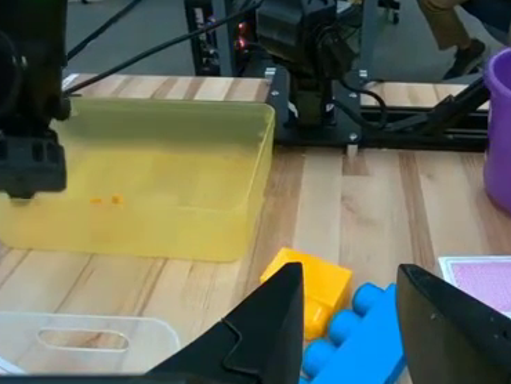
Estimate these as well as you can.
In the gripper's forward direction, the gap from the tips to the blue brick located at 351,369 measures 14.0 cm.
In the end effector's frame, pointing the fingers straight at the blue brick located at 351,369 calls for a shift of 1.4 cm to the right and 14.2 cm down.
